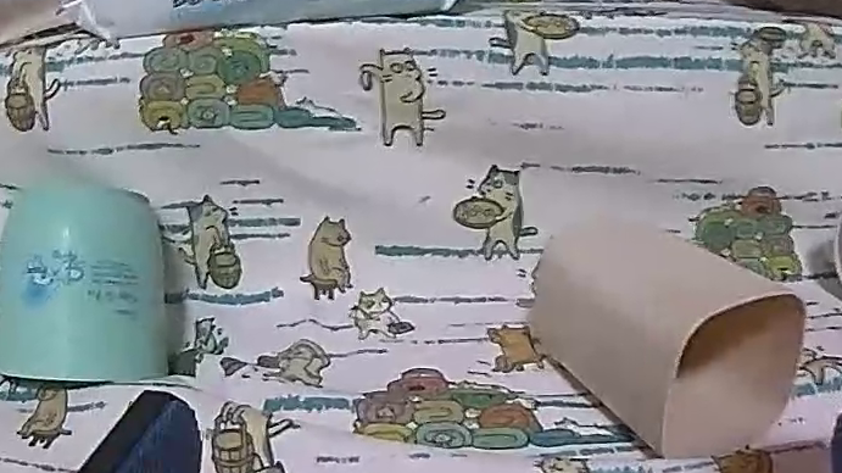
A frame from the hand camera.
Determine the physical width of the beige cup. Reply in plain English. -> The true width of the beige cup is 76 millimeters.
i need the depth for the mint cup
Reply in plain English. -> The camera's distance to the mint cup comes out to 291 millimeters.
